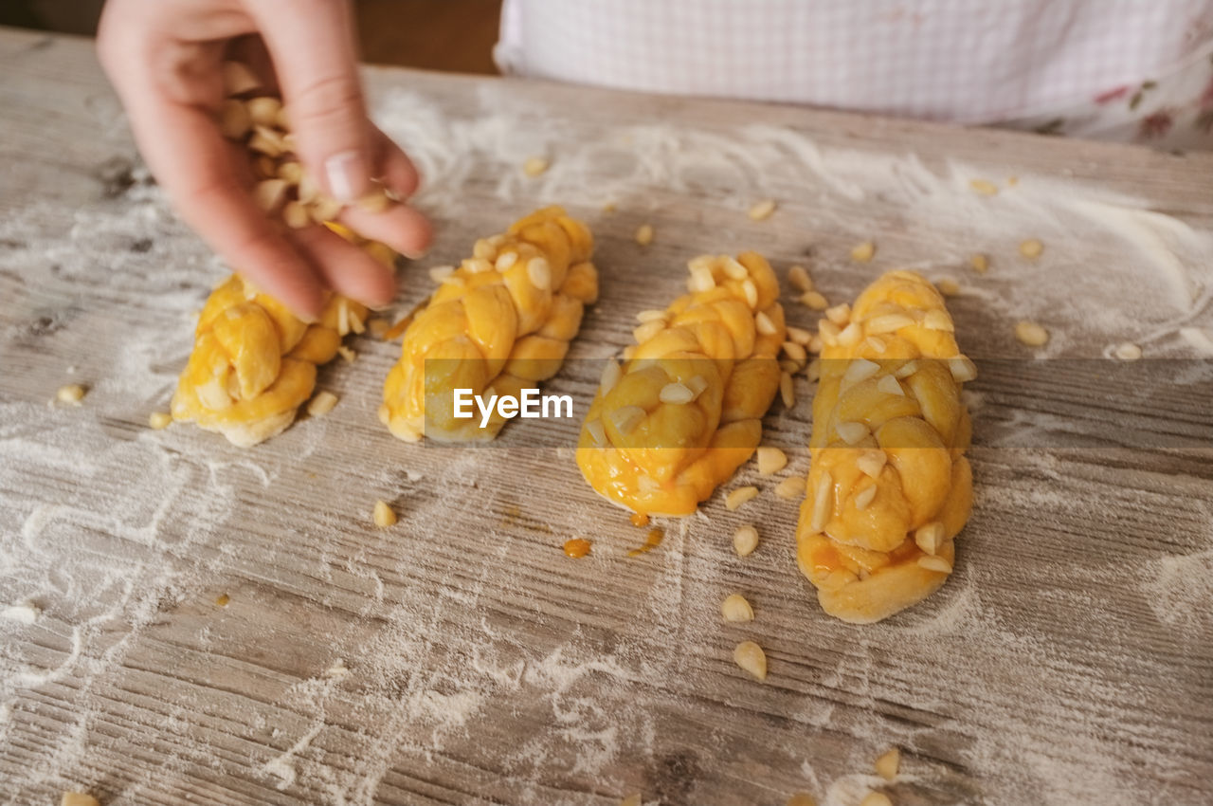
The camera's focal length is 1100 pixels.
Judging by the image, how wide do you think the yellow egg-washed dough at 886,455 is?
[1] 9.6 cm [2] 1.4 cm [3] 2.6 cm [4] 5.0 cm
4
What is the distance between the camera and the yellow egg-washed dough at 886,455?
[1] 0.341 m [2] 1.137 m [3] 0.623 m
1
